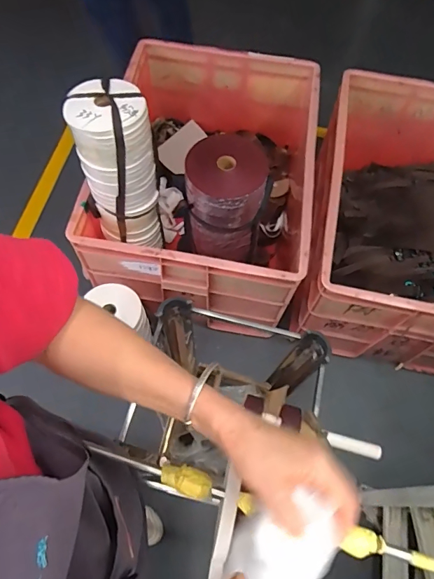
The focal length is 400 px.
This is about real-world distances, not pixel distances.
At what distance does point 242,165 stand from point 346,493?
27.49 inches

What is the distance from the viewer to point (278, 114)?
150.6 centimetres

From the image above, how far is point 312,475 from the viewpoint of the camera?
0.293m

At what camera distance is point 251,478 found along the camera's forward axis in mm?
291

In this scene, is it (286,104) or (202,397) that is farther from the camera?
(286,104)

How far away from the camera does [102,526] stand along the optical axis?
42.5cm

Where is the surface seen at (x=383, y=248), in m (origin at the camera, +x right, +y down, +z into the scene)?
(0.588, -0.145, 1.427)

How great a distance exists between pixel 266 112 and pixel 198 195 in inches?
32.68

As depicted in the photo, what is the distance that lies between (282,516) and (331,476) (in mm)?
46

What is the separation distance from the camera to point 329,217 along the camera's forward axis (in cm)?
114.0

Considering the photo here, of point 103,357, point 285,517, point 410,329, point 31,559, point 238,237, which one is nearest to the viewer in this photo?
point 31,559

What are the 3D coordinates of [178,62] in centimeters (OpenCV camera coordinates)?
(-13.7, -79.6, 141.5)

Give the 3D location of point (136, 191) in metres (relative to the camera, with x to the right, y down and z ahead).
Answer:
(-0.199, -0.240, 0.987)

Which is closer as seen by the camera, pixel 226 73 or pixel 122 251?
pixel 122 251

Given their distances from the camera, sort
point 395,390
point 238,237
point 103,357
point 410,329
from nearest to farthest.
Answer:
point 103,357
point 238,237
point 410,329
point 395,390

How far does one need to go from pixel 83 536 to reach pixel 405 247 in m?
1.319

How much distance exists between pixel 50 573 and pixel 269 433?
0.171 metres

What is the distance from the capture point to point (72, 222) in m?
1.026

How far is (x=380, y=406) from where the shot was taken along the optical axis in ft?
4.157

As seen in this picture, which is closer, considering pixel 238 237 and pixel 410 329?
pixel 238 237

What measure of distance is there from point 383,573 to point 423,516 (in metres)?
0.228

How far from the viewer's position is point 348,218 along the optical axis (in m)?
1.529

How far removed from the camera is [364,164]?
1637 mm
